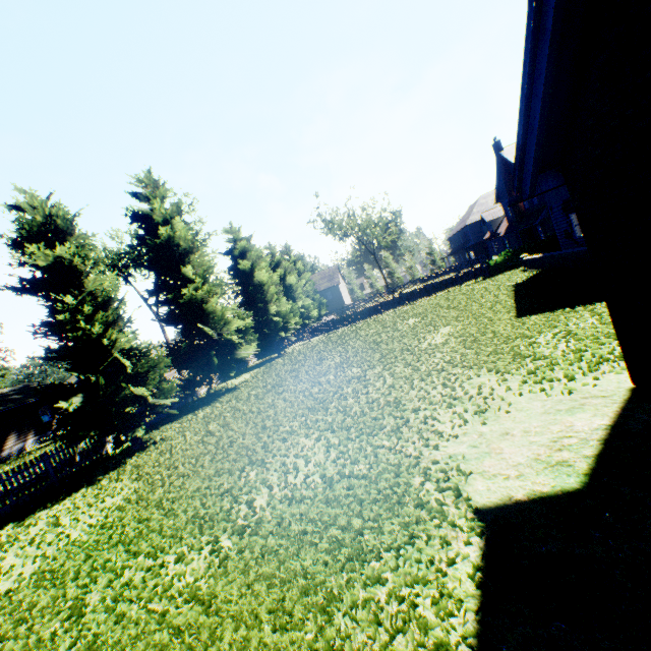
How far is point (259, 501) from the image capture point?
5.53m

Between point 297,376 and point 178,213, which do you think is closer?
point 297,376

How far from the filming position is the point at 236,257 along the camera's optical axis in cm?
2878

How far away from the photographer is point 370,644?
102 inches

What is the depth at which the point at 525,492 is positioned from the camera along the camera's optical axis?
360 cm

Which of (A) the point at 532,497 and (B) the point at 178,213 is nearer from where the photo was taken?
(A) the point at 532,497

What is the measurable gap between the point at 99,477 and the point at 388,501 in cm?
1127

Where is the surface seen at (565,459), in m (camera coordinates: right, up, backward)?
(2.85, -1.59, -3.87)

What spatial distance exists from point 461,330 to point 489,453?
27.5 ft

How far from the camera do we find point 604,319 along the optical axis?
770cm

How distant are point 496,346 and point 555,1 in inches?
281

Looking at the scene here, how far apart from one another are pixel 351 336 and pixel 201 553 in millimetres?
18689

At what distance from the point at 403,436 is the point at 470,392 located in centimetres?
189

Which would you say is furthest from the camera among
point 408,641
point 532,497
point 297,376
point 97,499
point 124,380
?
point 297,376

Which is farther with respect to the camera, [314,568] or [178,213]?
[178,213]

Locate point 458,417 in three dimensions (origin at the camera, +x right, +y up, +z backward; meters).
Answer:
(2.33, -1.61, -5.70)

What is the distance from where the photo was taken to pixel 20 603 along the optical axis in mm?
5086

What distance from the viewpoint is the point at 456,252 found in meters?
66.8

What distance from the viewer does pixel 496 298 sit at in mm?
15906

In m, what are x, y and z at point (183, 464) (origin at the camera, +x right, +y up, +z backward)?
(-3.88, -3.79, -8.89)

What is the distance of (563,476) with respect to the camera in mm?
3627

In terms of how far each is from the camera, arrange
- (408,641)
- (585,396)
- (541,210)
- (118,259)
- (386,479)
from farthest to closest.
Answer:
(118,259) → (541,210) → (585,396) → (386,479) → (408,641)

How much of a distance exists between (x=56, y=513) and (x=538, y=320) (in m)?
14.8
